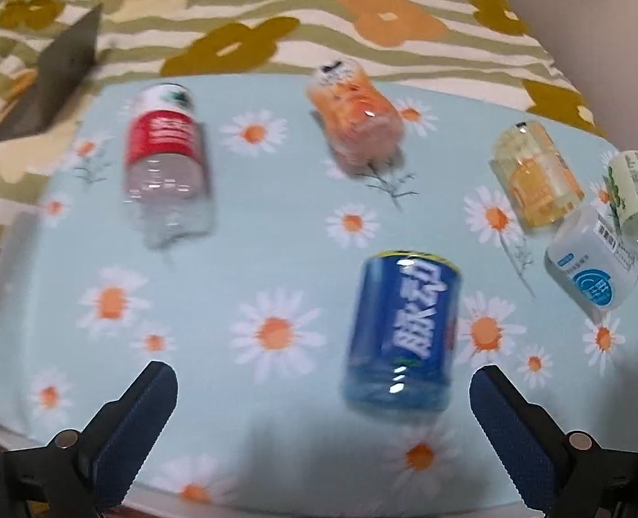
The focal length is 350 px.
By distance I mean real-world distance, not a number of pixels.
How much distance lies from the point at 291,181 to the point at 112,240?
161 mm

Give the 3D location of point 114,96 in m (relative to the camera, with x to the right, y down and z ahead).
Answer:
(-0.243, -0.194, 0.327)

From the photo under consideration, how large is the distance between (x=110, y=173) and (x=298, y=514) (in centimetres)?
32.6

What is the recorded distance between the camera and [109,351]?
221 millimetres

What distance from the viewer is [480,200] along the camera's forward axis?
0.921 feet

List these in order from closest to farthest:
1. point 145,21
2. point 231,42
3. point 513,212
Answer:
point 513,212 < point 231,42 < point 145,21

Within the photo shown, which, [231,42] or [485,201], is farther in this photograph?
[231,42]

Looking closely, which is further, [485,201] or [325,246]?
[485,201]

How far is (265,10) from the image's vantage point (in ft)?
2.214

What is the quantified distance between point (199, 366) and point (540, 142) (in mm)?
321

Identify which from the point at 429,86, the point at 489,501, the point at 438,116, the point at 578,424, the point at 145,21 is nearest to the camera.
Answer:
the point at 489,501

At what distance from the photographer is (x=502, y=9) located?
737mm

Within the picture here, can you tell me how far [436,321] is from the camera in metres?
0.178

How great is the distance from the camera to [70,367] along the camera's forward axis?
0.213m

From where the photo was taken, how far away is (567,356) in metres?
0.227

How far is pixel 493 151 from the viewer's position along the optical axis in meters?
0.305

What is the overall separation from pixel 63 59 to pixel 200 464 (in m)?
0.810

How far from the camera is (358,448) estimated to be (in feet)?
0.663

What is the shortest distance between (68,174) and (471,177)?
1.305 feet

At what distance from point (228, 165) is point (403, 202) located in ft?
0.497

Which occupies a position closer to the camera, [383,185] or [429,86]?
[383,185]

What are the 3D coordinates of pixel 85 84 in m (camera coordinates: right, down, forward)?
(-0.571, -0.430, 0.626)

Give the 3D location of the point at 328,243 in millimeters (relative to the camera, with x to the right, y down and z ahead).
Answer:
(7, -12, 260)
